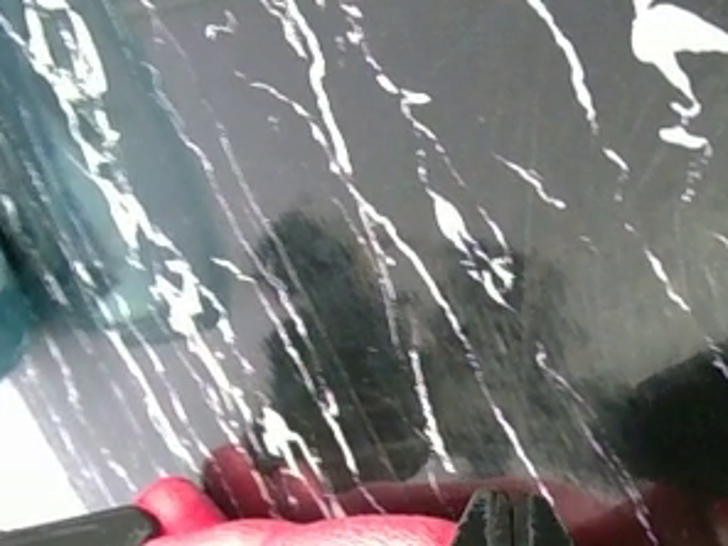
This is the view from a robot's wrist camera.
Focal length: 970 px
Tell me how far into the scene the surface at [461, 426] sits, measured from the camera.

7.0 inches

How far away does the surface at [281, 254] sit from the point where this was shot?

8.5 inches

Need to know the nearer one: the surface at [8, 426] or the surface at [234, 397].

The surface at [234, 397]

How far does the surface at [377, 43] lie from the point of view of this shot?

5.9 inches

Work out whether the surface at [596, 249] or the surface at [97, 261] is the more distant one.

The surface at [97, 261]

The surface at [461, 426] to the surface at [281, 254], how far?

2.4 inches

